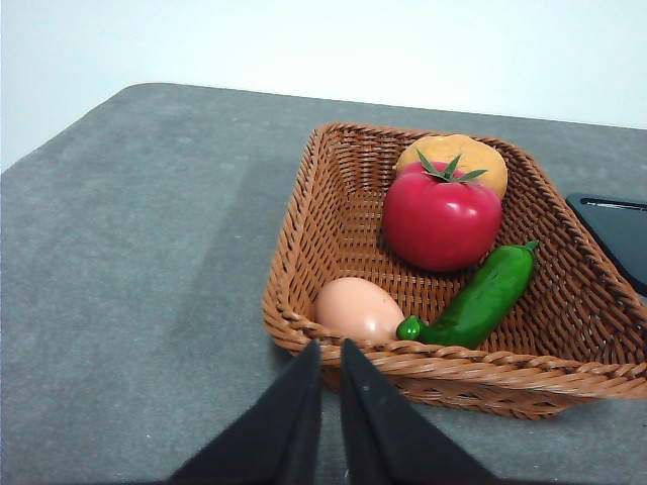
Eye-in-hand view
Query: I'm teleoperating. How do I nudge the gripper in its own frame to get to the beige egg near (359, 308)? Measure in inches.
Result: Right: 0.5 in, down: 1.8 in, forward: 4.2 in.
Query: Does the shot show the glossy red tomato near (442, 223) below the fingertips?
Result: No.
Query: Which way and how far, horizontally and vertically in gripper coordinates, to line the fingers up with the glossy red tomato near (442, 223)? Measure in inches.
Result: Right: 2.8 in, down: 0.9 in.
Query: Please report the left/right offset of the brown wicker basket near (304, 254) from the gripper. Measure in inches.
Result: Left: 0.7 in.
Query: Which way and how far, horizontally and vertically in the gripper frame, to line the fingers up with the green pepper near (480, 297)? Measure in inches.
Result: Right: 3.5 in, down: 2.2 in.
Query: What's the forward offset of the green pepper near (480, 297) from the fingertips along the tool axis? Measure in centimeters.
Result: 14.2 cm.
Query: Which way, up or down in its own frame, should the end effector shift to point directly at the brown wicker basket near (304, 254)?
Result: Down.
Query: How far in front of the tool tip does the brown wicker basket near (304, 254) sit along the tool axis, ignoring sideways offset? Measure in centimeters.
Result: 14.7 cm.
